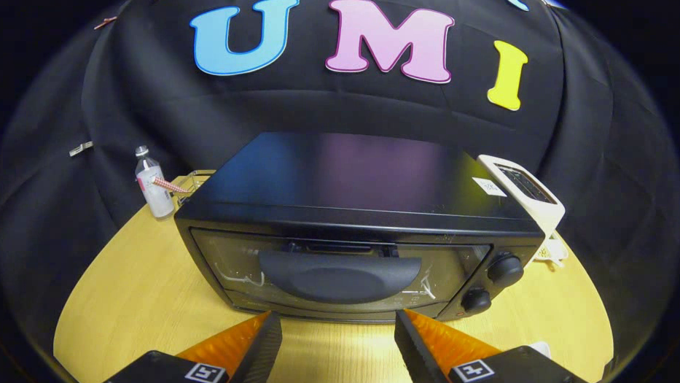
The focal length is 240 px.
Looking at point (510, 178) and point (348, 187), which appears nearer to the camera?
point (348, 187)

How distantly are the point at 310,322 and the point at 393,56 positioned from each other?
30.54 inches

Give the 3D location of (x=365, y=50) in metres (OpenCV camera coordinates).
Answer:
(0.076, -0.492, 0.598)

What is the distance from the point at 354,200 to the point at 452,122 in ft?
2.283

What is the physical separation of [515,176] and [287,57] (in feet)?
2.267

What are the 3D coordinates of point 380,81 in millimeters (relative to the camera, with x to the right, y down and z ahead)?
(122, -388, 649)

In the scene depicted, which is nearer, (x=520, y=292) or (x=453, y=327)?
(x=453, y=327)

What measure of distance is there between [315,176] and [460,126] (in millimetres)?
700

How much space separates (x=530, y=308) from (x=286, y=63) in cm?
89.7

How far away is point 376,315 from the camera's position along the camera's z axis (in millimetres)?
228

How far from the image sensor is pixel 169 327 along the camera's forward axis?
212mm

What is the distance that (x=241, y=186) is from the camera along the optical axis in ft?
0.637

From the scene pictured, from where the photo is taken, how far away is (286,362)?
0.203m

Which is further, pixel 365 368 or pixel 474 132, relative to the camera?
pixel 474 132

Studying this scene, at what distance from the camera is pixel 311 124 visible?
0.726m

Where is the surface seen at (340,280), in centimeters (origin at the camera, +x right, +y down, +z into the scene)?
(0.1, 6.9, 15.3)

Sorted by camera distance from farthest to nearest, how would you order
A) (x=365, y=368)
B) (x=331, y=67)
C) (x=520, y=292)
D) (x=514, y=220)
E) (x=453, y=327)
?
(x=331, y=67), (x=520, y=292), (x=453, y=327), (x=365, y=368), (x=514, y=220)

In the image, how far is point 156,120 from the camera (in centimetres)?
63.2

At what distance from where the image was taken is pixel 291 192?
0.186m

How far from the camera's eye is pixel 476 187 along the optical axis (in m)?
0.216

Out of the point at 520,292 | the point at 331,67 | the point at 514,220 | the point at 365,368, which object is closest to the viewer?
the point at 514,220

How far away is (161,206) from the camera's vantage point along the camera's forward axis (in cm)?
40.7

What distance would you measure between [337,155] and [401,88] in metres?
0.545
